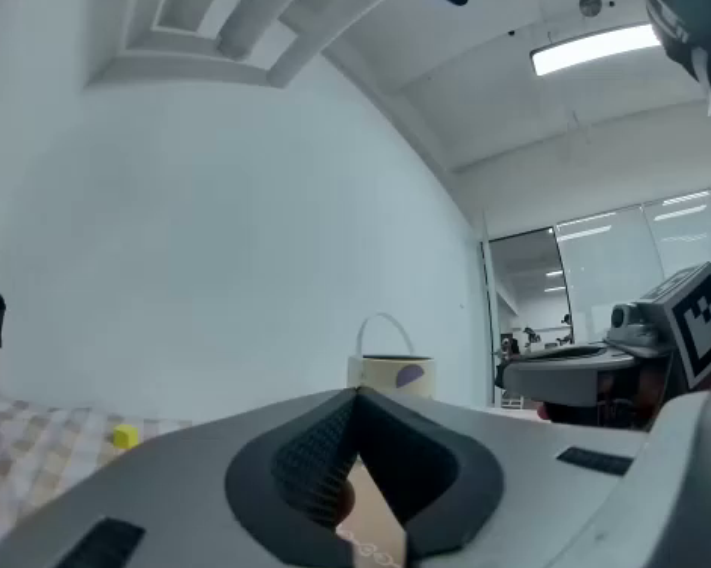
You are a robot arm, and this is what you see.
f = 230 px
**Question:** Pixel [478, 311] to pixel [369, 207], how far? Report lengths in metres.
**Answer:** About 1.857 m apart.

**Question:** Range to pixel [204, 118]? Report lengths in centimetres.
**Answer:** 49.4 cm.

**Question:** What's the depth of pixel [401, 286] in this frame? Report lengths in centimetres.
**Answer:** Estimated at 112.3 cm.

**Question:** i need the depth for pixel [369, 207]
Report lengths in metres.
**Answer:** Looks like 1.027 m.

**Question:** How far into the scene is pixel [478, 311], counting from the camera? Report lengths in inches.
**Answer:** Approximately 88.1 in.

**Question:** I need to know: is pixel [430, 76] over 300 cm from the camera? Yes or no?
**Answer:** no

